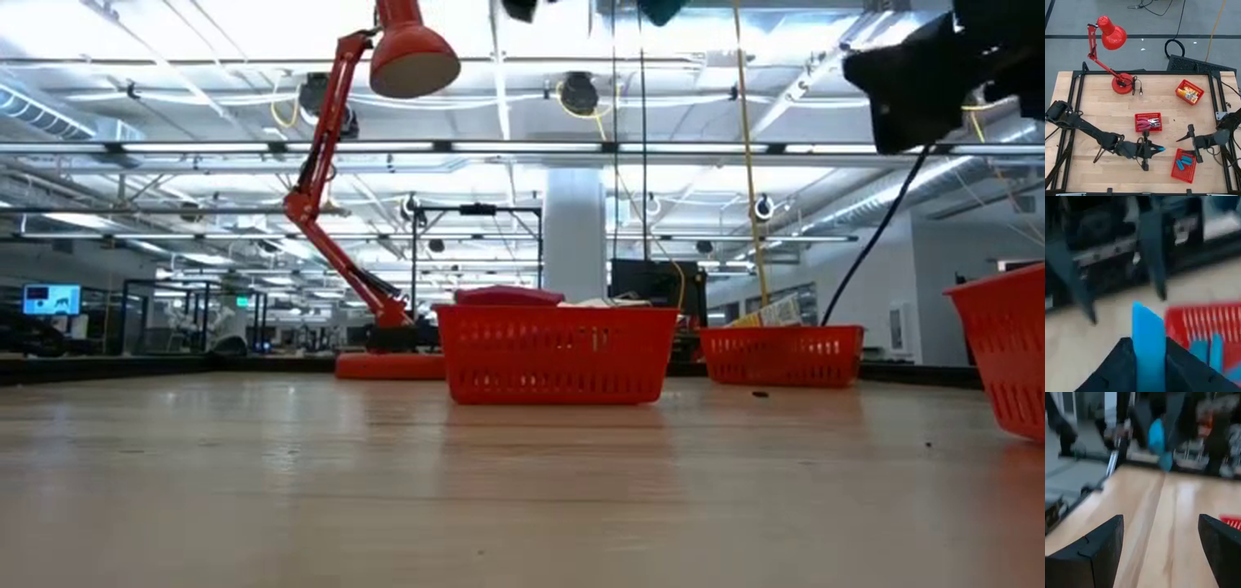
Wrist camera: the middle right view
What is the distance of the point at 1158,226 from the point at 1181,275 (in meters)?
0.284

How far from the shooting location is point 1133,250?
0.242 m

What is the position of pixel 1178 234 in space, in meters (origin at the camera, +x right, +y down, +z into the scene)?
(0.030, -0.052, 0.246)

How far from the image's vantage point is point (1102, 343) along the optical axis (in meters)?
0.410

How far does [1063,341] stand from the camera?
44.2 centimetres

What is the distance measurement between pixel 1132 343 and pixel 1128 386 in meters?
0.031

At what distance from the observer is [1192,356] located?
88 mm

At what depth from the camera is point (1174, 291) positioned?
0.461 meters

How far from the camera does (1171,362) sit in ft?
0.278

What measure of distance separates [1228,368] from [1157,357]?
252mm

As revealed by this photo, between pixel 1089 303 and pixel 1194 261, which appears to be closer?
pixel 1089 303

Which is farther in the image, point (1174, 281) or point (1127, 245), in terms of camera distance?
point (1174, 281)

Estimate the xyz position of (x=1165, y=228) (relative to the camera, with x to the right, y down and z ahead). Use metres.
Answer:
(0.017, -0.051, 0.221)

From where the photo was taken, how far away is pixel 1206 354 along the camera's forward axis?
1.078 ft

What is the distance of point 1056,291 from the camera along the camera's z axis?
0.773ft

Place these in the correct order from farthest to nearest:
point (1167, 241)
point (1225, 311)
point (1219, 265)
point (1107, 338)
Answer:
point (1219, 265) > point (1107, 338) > point (1225, 311) > point (1167, 241)

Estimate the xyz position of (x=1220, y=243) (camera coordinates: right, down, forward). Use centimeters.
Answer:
(13.6, -9.0, 50.6)

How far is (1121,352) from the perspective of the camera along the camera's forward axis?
0.297ft

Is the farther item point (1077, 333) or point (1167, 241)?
point (1077, 333)

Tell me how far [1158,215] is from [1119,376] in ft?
0.545

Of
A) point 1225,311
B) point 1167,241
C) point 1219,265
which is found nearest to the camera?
point 1167,241

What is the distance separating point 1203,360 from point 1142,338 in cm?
24.9

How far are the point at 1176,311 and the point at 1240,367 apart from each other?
0.092 metres
